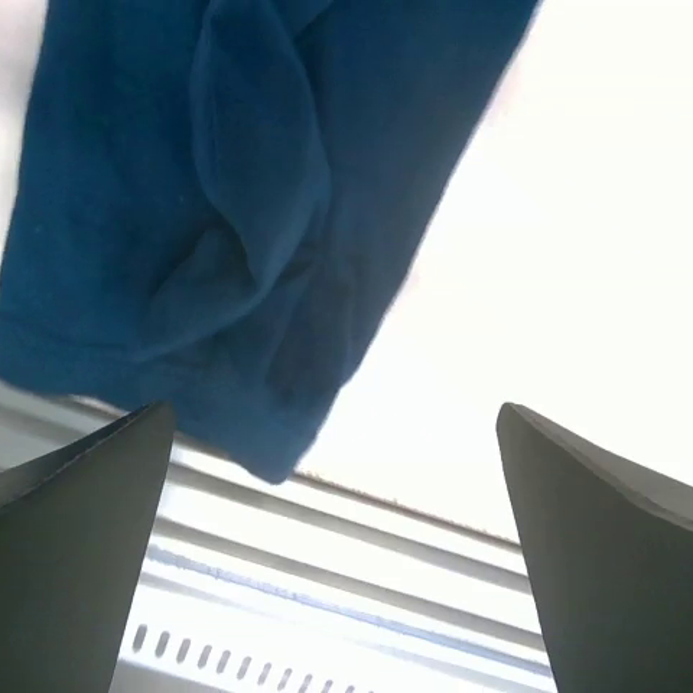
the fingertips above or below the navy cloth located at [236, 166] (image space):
below
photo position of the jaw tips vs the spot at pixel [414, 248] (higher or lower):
lower
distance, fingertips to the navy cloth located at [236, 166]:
104 millimeters
